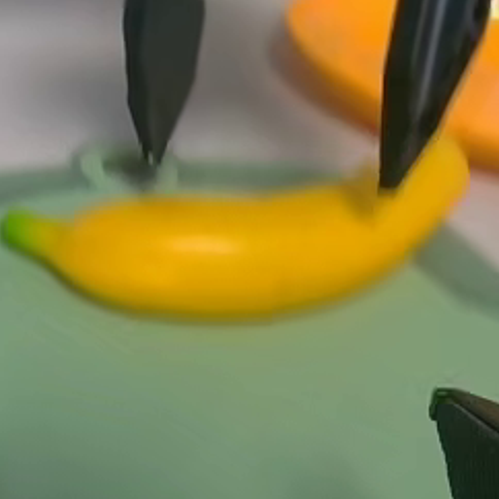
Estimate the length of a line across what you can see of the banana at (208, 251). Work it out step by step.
Actual span ≈ 12.5 cm
Edges: (61, 277), (451, 209)
Span in the image = √((451 − 61)² + (277 − 209)²) = 396 px
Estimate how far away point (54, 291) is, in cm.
24.2
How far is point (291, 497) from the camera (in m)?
0.20
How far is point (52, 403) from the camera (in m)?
0.21
